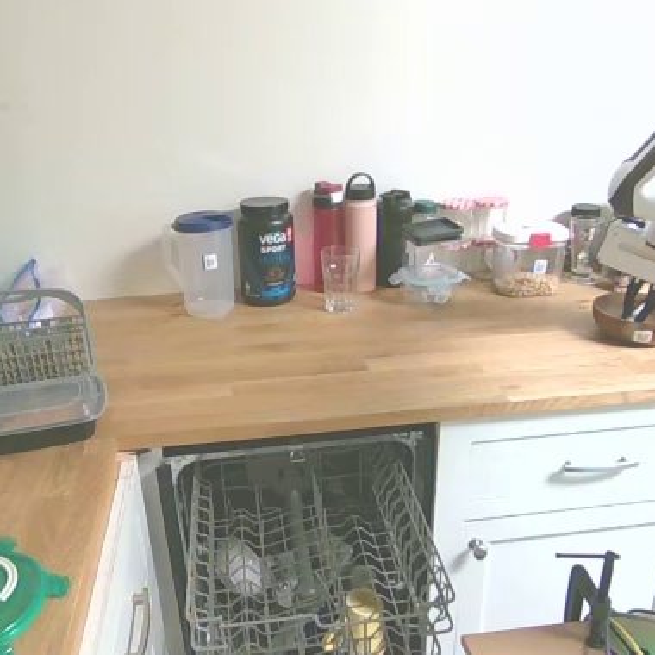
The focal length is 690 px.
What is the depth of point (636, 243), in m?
1.253
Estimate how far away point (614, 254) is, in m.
1.286
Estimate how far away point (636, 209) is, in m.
1.115
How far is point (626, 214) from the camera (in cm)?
113.3
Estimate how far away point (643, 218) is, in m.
1.125
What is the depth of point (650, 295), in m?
1.265
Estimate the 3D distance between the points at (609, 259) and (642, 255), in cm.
5.7
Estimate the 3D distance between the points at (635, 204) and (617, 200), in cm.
2.6
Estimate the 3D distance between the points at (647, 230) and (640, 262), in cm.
6.8
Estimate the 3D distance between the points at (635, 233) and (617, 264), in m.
0.064
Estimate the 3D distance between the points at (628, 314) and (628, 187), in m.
0.318
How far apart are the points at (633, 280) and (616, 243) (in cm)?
7.5
